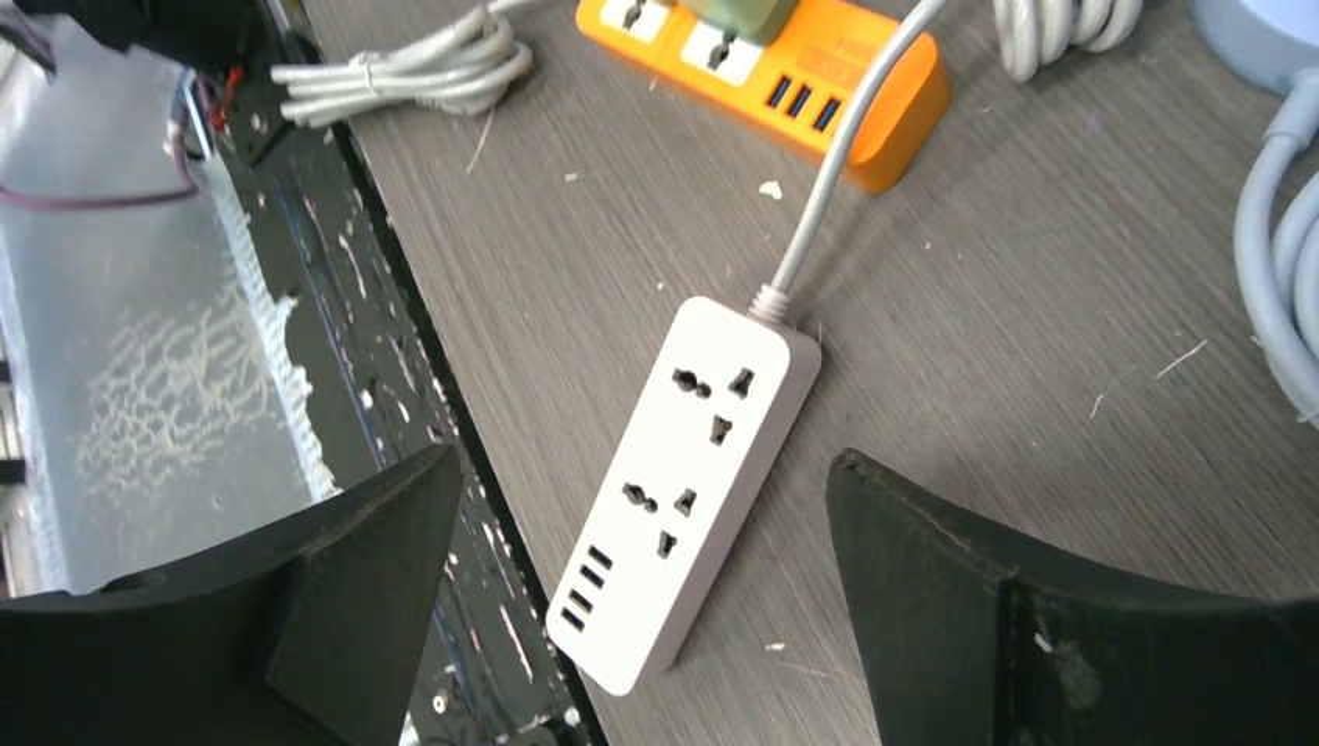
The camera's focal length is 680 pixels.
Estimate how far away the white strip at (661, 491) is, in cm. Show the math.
Physical span: about 5.6 cm
Opposite edges: (609, 465), (739, 530)
Apparent span = sqrt((739 - 609)^2 + (530 - 465)^2) = 145 px
Depth = focal length * physical span / apparent span = 680 * 5.6 / 145 = 26.3 cm
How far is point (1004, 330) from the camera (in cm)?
23.1
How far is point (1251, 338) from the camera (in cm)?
19.8
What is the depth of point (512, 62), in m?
0.332
